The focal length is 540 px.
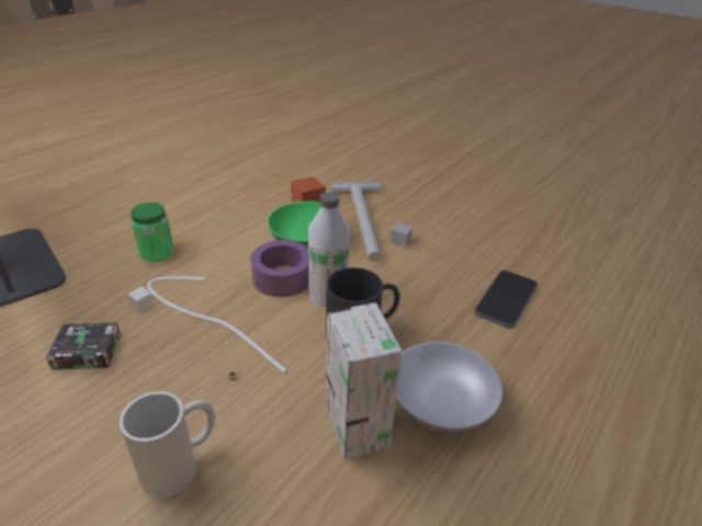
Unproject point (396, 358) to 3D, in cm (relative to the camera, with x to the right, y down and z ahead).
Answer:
(5.1, 10.8, 60.3)

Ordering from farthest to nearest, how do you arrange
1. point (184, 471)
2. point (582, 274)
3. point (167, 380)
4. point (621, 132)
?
point (621, 132), point (582, 274), point (167, 380), point (184, 471)

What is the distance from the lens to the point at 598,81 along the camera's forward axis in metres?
2.017

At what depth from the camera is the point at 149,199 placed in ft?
3.929

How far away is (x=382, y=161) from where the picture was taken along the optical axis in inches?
54.99

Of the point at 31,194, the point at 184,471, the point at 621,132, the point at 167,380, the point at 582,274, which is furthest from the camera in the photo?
the point at 621,132

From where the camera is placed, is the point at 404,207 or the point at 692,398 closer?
the point at 692,398

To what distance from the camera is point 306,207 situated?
1122mm

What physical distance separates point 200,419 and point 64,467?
16.9 centimetres

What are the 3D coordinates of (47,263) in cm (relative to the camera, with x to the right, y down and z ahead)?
(-55.4, 0.1, 98.1)

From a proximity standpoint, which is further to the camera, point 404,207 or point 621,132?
point 621,132

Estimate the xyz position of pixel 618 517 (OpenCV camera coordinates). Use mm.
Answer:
(317, 303, 637)

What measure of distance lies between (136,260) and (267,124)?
0.705 m

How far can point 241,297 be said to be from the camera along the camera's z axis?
0.938m

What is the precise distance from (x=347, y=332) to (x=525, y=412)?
31.6cm

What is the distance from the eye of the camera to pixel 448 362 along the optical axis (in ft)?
2.651

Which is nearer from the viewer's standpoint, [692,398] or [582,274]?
[692,398]

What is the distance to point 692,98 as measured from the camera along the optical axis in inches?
74.79

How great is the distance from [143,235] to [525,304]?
27.29 inches

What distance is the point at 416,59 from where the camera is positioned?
2169mm

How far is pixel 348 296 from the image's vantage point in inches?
34.34

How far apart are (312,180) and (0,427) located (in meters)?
0.724

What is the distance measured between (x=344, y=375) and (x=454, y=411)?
0.223 metres
